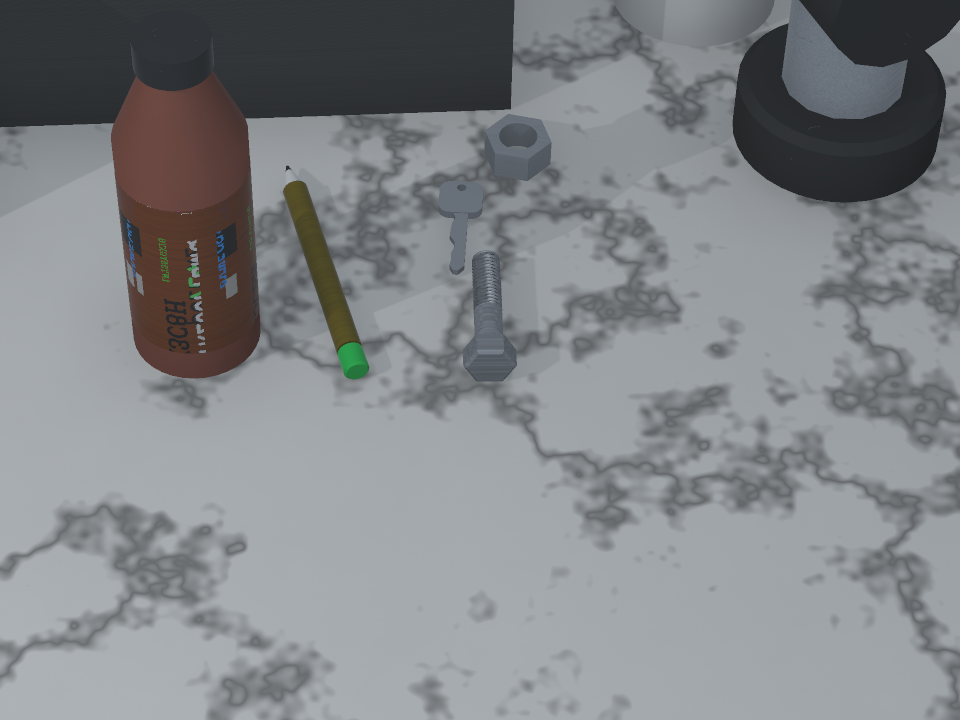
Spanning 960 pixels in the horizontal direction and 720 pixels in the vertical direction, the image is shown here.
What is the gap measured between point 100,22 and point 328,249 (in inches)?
5.47

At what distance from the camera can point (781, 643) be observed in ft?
3.321

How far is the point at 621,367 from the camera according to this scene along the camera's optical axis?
110.4 centimetres

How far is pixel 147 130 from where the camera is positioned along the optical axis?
1007 mm

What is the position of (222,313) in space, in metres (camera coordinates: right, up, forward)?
(-0.102, 0.018, 1.073)

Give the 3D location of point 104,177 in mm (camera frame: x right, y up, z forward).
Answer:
(-162, 79, 1173)

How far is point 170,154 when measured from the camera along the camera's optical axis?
1.009m

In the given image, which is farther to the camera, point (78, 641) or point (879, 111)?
point (879, 111)

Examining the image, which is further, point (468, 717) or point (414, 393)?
point (414, 393)

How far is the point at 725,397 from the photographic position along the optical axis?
43.06 inches

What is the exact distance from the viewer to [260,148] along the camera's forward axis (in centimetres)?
118.7

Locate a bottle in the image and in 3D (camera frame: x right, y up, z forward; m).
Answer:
(185, 204), at (-0.111, 0.059, 1.023)

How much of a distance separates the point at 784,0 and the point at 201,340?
349 millimetres

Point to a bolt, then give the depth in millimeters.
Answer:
(489, 336), 1089 millimeters

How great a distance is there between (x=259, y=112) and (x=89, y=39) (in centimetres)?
8.4

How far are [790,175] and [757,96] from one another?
37mm

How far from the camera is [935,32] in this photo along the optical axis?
43.97 inches

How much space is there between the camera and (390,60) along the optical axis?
1180mm

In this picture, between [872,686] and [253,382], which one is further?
[253,382]
